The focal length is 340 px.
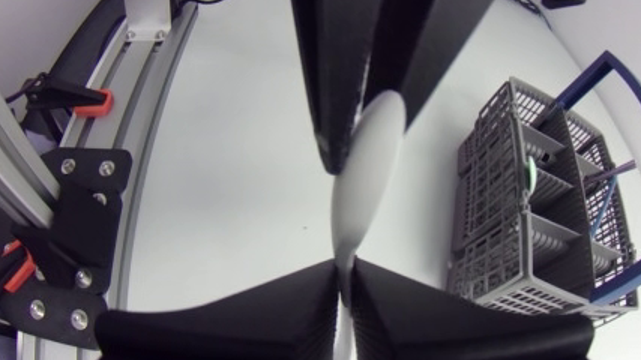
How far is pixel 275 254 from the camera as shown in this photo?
28.0cm

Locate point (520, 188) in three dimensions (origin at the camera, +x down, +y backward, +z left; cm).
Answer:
(0.6, -21.9, -14.5)

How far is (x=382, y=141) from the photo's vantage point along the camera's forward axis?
73 millimetres

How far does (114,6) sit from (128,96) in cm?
170.2

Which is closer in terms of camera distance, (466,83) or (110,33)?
(110,33)

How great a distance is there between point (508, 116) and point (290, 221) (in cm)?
21.9

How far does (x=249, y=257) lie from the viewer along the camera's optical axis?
0.899ft

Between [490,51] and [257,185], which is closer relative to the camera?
[257,185]

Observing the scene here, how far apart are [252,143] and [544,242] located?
28.1 centimetres

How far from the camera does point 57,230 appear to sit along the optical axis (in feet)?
0.526

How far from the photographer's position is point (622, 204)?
239mm

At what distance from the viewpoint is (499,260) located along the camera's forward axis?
219 mm

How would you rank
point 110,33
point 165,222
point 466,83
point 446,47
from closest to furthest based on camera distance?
point 446,47 < point 165,222 < point 110,33 < point 466,83

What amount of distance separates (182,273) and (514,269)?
0.815ft

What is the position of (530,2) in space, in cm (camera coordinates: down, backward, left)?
(-55.0, -79.6, -63.2)

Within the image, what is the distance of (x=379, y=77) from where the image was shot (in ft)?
0.283

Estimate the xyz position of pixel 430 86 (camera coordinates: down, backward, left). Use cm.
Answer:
(-2.2, -7.6, -2.6)

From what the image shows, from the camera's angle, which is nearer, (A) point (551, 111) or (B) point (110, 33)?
(A) point (551, 111)

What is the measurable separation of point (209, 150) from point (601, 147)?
16.74 inches

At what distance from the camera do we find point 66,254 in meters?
0.174

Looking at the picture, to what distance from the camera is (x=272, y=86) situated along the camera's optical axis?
38.0 cm

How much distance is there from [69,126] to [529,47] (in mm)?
835

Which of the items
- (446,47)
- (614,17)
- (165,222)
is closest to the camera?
(446,47)
